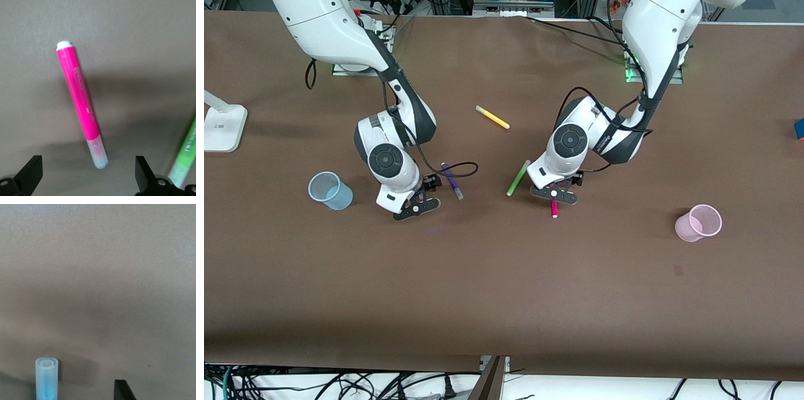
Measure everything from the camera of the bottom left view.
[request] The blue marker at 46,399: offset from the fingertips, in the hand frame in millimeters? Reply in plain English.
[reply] Using the gripper's own axes, the move from the fingertips to the blue marker at 46,399 is 2 millimetres to the left, 8 millimetres down and 5 millimetres back.
